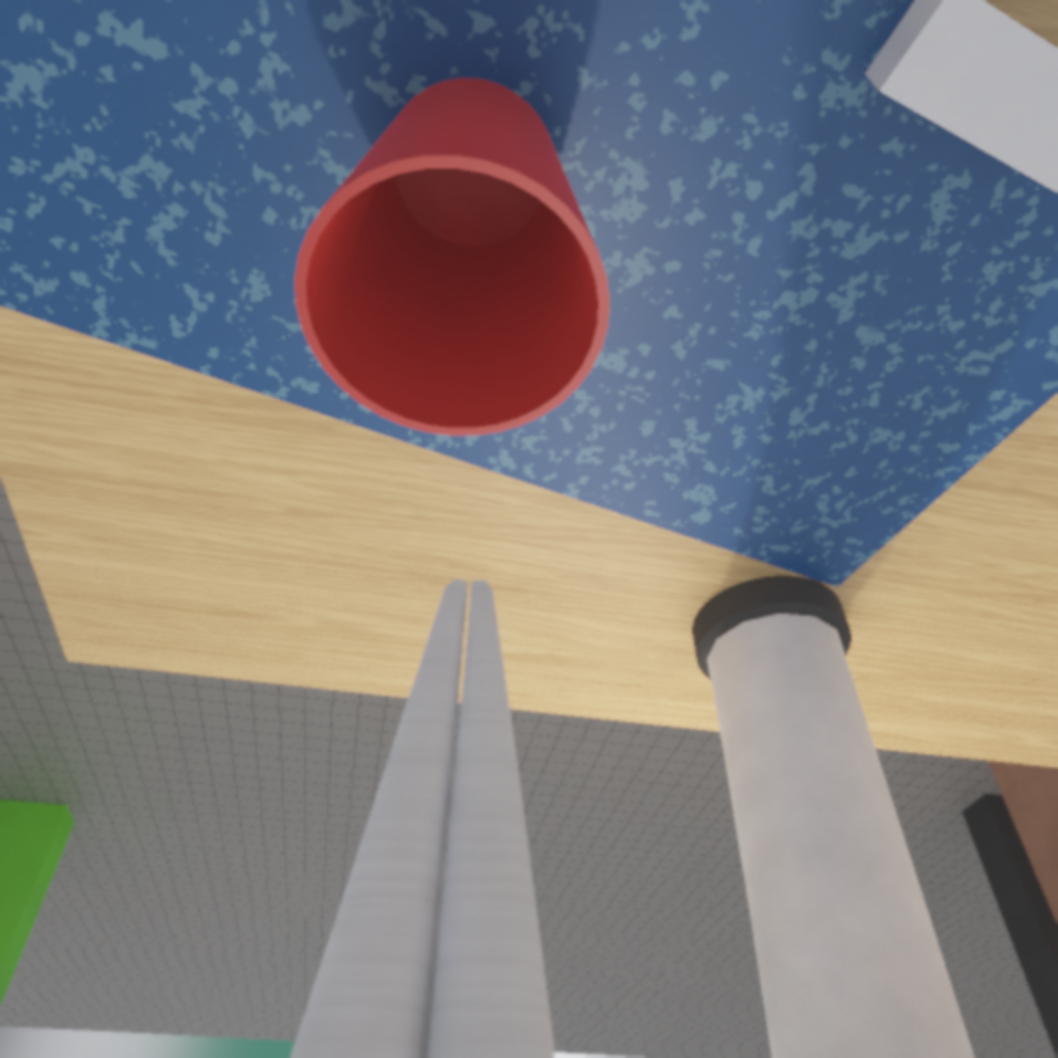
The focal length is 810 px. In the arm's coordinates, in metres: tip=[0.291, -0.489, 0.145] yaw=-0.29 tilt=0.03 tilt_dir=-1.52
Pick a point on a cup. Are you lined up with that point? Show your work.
Cup: at (456, 269)
Where the gripper would land: (501, 120)
Offset right in the image ~ -0.017 m
Offset up in the image ~ -0.047 m
Image right, in the arm's axes = (cos(yaw), sin(yaw)) = (cos(-0.29), sin(-0.29)) = (0.958, -0.286)
Image up, in the arm's axes = (-sin(yaw), cos(yaw)) = (0.286, 0.958)
Move = offset right * image right + offset up * image up = -0.017 * (0.958, -0.286) + (-0.047) * (0.286, 0.958) = (-0.030, -0.040) m
New position = tip + move = (0.291, -0.489) + (-0.030, -0.040) = (0.261, -0.529) m
Length of the move = sqrt((-0.030)**2 + (-0.040)**2) = 0.050 m
Lined up (within 0.02 m)? 0.050 >= 0.02, so no
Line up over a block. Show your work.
Block: at (977, 80)
Where the gripper would land: (501, 120)
Offset right in the image ~ 0.152 m
Offset up in the image ~ 0.017 m
Image right, in the arm's axes = (cos(yaw), sin(yaw)) = (cos(-0.29), sin(-0.29)) = (0.958, -0.286)
Image up, in the arm's axes = (-sin(yaw), cos(yaw)) = (0.286, 0.958)
Move = offset right * image right + offset up * image up = 0.152 * (0.958, -0.286) + 0.017 * (0.286, 0.958) = (0.150, -0.027) m
New position = tip + move = (0.291, -0.489) + (0.150, -0.027) = (0.441, -0.516) m
Length of the move = sqrt(0.150**2 + (-0.027)**2) = 0.152 m
Lined up before the move (within 0.02 m)? 0.152 >= 0.02, so no
